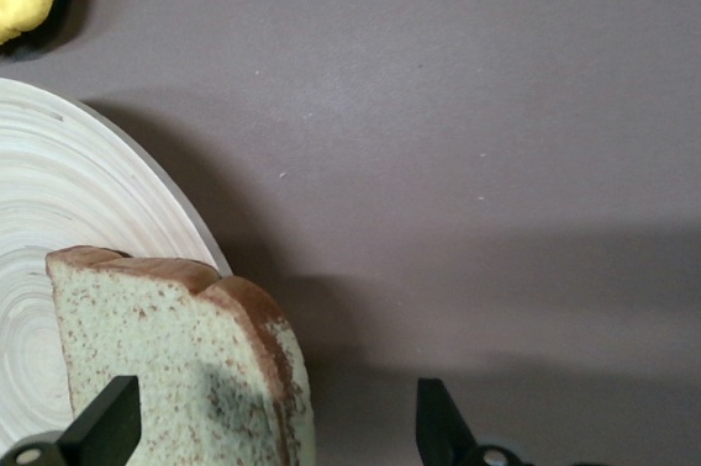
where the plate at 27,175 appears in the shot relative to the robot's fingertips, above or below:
Above
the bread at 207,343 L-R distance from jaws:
Left: 3 centimeters
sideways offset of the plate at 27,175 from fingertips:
Left: 13 centimeters
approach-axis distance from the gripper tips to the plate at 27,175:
9 centimeters
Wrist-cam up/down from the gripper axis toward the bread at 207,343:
Up
